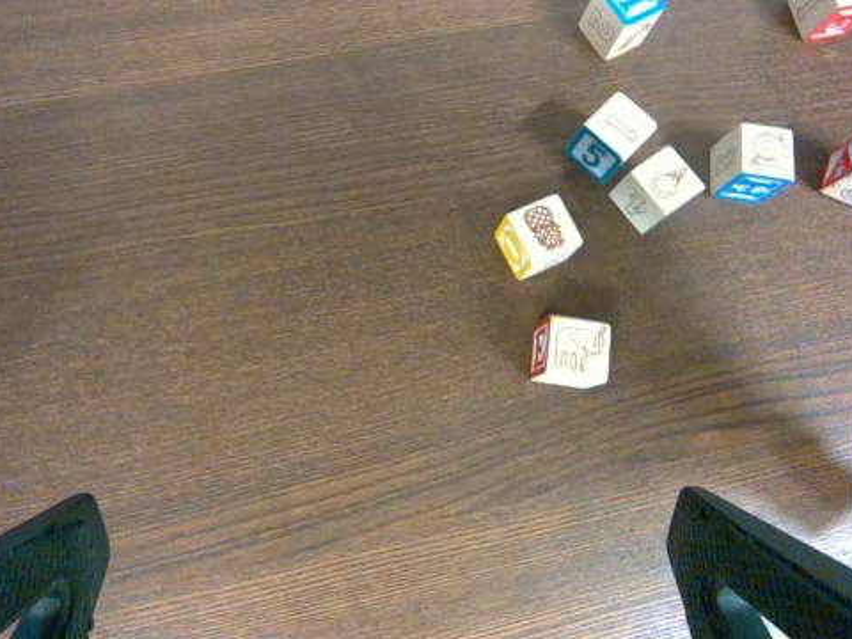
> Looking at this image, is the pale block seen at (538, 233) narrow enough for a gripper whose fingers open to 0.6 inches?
No
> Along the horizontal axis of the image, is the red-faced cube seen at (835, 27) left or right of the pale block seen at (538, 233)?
right
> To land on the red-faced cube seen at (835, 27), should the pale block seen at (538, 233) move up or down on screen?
up
